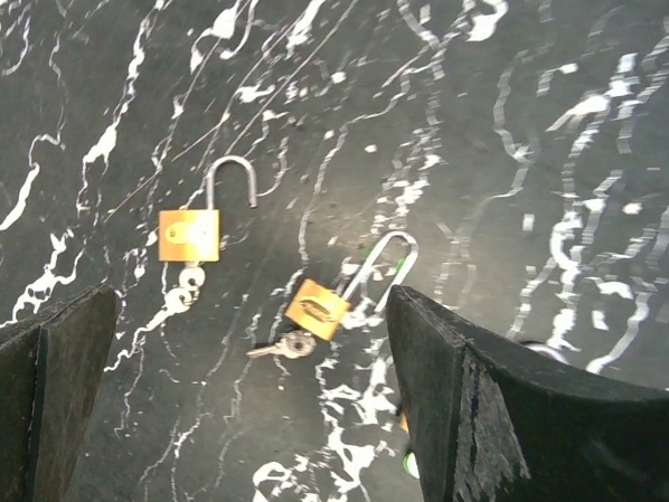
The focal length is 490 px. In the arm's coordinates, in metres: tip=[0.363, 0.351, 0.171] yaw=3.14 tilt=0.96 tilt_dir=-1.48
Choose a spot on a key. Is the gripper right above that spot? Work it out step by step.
Key: pixel (294, 346)
Spot straight below the gripper: (288, 287)
Offset right in the picture ≈ 0.004 m
Offset up in the picture ≈ -0.035 m
Picture right, in the arm's axes = (cos(yaw), sin(yaw)) = (cos(3.14), sin(3.14)) = (-1.000, 0.002)
Picture up, in the arm's axes = (-sin(yaw), cos(yaw)) = (-0.002, -1.000)
Move = offset right * picture right + offset up * picture up = 0.004 * (-1.000, 0.002) + (-0.035) * (-0.002, -1.000) = (-0.004, 0.035) m
Goal = tip + move = (0.363, 0.351) + (-0.004, 0.035) = (0.359, 0.386) m
Distance to move = sqrt((-0.004)^2 + 0.035^2) = 0.035 m
Lined up (within 0.02 m)? 0.035 >= 0.02, so no
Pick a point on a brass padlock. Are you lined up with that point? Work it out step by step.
Brass padlock: pixel (317, 309)
Spot straight below the gripper: (288, 287)
Offset right in the picture ≈ 0.017 m
Offset up in the picture ≈ -0.012 m
Picture right, in the arm's axes = (cos(yaw), sin(yaw)) = (cos(3.14), sin(3.14)) = (-1.000, 0.002)
Picture up, in the arm's axes = (-sin(yaw), cos(yaw)) = (-0.002, -1.000)
Move = offset right * picture right + offset up * picture up = 0.017 * (-1.000, 0.002) + (-0.012) * (-0.002, -1.000) = (-0.017, 0.012) m
Goal = tip + move = (0.363, 0.351) + (-0.017, 0.012) = (0.346, 0.363) m
Distance to move = sqrt((-0.017)^2 + 0.012^2) = 0.021 m
Lined up (within 0.02 m)? 0.021 >= 0.02, so no
